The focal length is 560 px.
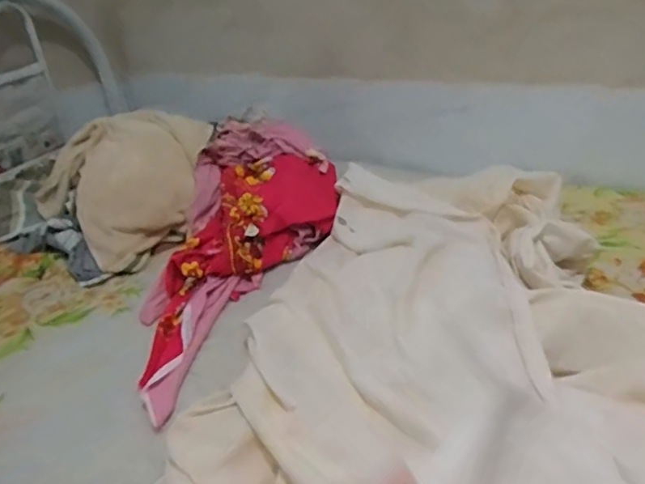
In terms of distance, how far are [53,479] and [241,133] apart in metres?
0.928

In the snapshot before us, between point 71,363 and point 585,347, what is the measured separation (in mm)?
793

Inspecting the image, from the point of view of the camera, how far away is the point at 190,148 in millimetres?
1306

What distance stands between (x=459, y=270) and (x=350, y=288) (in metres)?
0.184

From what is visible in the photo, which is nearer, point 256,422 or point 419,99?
point 256,422

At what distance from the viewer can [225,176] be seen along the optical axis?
4.356 ft

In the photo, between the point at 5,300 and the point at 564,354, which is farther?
the point at 5,300

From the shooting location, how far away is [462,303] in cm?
84.6

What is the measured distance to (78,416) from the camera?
2.727ft

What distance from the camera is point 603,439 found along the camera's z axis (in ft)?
2.203

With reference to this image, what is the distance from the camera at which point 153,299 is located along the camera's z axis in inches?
41.41

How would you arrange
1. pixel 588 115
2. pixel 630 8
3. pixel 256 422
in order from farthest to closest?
pixel 588 115 → pixel 630 8 → pixel 256 422

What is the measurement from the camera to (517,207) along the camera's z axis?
1.167 m

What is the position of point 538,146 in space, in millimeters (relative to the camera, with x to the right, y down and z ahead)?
(615, -270, 1600)

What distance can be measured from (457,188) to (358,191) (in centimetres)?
23.8

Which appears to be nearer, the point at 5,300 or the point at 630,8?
the point at 5,300

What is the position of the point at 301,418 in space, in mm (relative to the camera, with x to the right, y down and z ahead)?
(-26, 218, 696)

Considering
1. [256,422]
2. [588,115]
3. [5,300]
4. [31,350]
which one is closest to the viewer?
[256,422]

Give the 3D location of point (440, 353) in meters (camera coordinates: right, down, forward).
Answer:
(0.162, 0.152, 0.769)

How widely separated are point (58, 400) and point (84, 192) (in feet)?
1.744

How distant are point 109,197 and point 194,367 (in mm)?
518

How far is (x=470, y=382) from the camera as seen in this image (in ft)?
2.399

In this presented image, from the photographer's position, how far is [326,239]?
1199 mm
